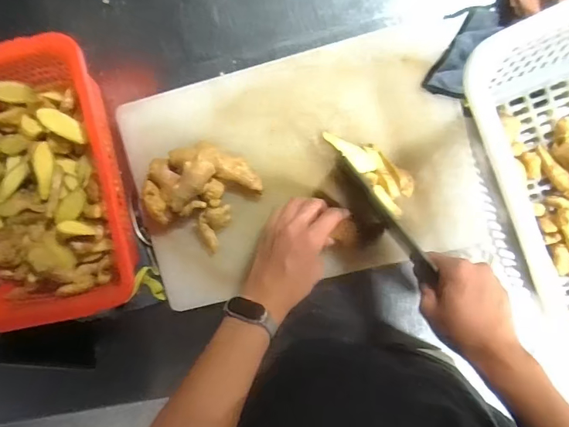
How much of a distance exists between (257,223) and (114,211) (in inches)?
7.05

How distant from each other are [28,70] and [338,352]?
53.9 centimetres

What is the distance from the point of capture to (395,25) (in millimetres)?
575

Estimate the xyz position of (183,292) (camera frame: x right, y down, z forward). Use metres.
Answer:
(-0.145, 0.113, 0.646)

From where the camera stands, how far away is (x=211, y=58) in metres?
0.62

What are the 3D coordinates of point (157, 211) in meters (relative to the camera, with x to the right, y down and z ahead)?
(-0.166, -0.003, 0.585)

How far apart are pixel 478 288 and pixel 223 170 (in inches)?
13.14

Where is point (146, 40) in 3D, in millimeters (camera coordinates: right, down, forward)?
(-195, -245, 636)

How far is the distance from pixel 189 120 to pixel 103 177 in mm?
133

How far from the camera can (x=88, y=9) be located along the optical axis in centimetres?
63.8

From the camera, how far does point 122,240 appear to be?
558 mm

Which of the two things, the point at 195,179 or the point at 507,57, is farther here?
the point at 195,179

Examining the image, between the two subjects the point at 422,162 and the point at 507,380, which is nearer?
the point at 507,380

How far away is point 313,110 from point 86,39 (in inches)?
13.64

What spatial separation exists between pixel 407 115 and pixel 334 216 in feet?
0.54

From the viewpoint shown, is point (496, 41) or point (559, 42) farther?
point (559, 42)

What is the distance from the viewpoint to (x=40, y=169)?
584 millimetres

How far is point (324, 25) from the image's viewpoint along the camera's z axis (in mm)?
592

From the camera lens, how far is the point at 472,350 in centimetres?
42.2

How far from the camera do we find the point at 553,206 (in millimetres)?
554

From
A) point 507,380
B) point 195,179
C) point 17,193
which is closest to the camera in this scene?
point 507,380

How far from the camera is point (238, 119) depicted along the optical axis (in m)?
0.59

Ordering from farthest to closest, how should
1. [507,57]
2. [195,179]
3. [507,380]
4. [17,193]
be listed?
[17,193]
[195,179]
[507,57]
[507,380]
